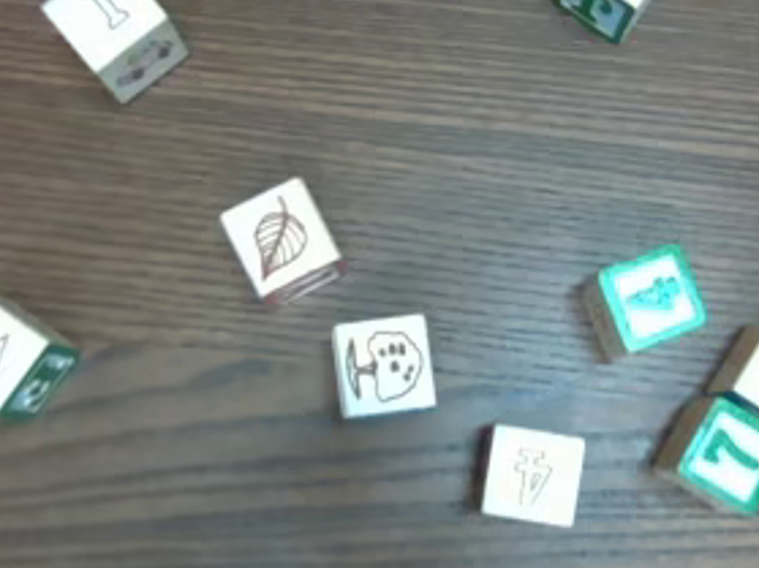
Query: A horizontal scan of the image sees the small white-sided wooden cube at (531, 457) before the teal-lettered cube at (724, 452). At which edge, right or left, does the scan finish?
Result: right
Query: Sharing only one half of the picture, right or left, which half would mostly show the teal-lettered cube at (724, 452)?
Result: right
